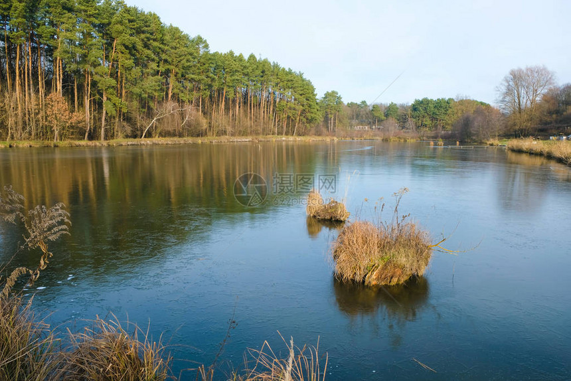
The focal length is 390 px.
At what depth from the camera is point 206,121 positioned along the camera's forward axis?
5184 cm

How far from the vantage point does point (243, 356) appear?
4.20m

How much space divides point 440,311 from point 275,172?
15.2 m

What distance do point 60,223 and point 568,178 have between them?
67.3 ft

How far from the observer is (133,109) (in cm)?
4269

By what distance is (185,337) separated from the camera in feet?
14.8

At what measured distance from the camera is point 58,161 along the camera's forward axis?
2211cm

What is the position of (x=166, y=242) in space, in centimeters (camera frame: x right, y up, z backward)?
(-241, -106, -795)

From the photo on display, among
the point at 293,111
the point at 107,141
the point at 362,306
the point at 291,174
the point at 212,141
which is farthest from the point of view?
the point at 293,111

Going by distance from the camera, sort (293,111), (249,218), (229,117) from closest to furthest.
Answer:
1. (249,218)
2. (229,117)
3. (293,111)

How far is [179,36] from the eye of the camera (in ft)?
152

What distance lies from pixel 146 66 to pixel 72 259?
150 ft

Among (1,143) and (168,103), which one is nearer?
(1,143)

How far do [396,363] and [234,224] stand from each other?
6093 millimetres

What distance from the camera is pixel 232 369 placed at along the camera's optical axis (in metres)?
3.95

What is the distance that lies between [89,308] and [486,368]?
4726 millimetres

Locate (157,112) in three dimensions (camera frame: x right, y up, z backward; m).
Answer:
(-14.76, 8.97, -44.94)

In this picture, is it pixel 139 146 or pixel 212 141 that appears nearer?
pixel 139 146

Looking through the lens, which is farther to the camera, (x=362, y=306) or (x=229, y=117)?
(x=229, y=117)

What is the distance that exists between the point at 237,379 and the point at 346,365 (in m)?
1.14

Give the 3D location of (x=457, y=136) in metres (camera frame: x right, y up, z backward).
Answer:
(30.18, 9.48, -68.50)

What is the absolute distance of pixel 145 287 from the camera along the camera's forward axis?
5.82 metres

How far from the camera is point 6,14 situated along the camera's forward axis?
33969 mm
